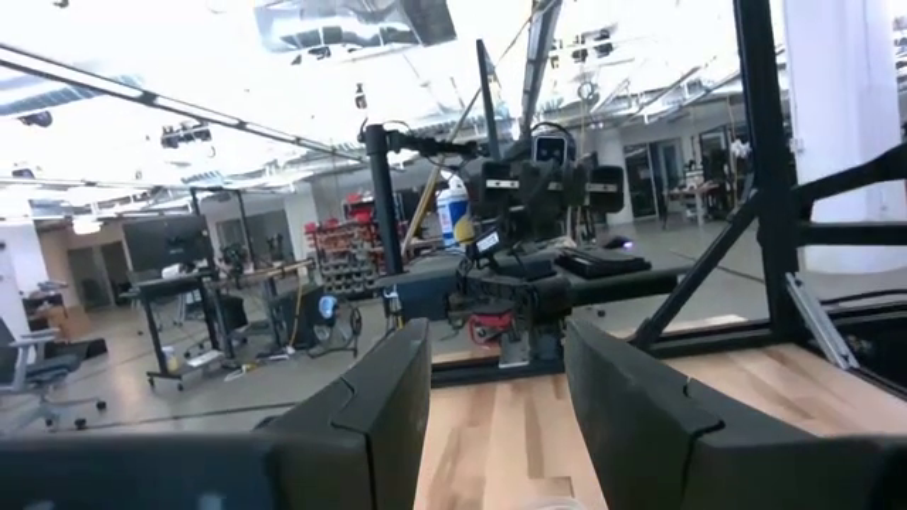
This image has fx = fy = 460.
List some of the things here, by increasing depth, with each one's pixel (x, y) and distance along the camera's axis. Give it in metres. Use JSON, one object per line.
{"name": "white column", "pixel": [843, 98], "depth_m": 3.043}
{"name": "black office chair", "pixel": [17, 377], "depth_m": 3.451}
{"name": "black standing desk", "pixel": [149, 291], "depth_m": 3.656}
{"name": "blue fan", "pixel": [328, 305], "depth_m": 3.714}
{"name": "black monitor", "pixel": [156, 244], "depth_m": 3.746}
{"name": "black standing desk", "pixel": [277, 323], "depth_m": 3.756}
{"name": "red storage bin rack", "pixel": [347, 259], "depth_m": 3.914}
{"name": "white column", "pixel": [13, 315], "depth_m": 3.957}
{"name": "white column", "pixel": [20, 235], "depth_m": 4.554}
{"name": "cardboard box", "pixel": [72, 322], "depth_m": 4.703}
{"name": "white column", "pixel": [301, 208], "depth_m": 4.893}

